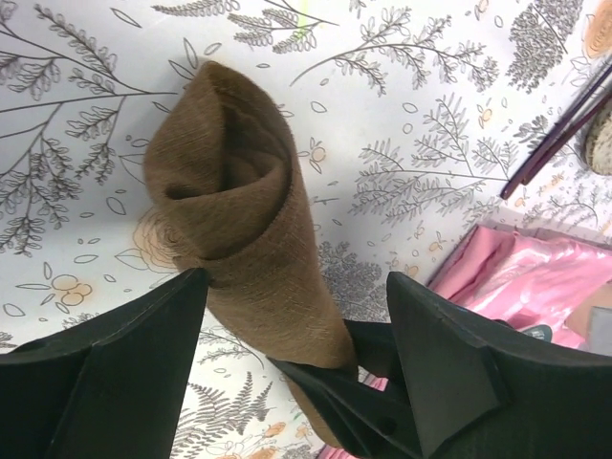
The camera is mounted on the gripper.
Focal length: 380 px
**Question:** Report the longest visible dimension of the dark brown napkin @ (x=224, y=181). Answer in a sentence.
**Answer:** I make the dark brown napkin @ (x=224, y=181) about 131 mm.

